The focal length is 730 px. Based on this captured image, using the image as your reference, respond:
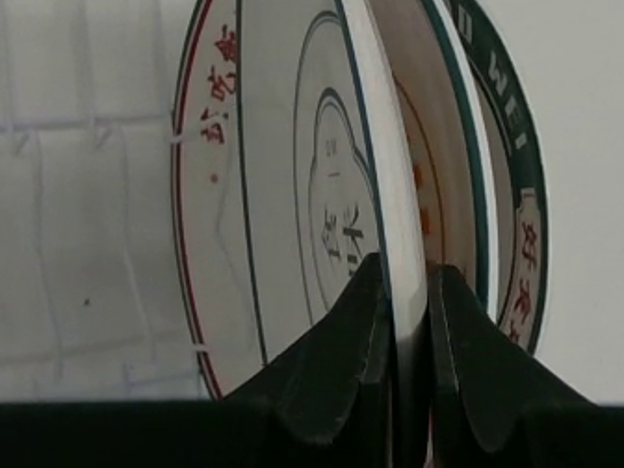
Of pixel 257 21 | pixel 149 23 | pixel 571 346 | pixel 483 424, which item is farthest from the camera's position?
pixel 571 346

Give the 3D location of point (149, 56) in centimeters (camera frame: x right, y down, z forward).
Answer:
(-7.3, -8.1, 33.9)

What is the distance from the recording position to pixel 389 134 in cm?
11.7

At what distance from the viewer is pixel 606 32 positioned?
15.50 inches

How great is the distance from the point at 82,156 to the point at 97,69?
0.040m

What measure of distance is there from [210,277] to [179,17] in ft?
0.417

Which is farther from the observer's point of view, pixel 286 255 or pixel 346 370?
pixel 286 255

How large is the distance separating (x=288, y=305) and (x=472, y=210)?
0.265ft

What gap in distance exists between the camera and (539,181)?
17.9cm

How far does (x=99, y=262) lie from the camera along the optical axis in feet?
1.081

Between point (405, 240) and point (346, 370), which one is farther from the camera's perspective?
point (405, 240)

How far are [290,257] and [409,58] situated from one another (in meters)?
0.072

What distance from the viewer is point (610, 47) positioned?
394 millimetres

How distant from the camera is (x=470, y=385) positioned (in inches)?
3.30

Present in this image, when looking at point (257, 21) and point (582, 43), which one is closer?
point (257, 21)

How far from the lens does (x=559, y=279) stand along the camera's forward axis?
37.7cm

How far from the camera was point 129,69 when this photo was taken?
337 mm

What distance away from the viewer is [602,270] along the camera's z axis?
0.383m

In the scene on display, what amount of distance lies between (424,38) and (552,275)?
244mm

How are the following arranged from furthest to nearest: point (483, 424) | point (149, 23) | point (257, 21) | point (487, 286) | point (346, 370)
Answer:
point (149, 23) → point (257, 21) → point (487, 286) → point (346, 370) → point (483, 424)

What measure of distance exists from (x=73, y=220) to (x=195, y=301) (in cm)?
6.6

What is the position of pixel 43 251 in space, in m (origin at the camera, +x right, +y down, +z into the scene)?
(-0.111, 0.007, 0.325)

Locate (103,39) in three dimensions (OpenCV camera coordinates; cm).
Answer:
(-9.2, -8.7, 33.5)
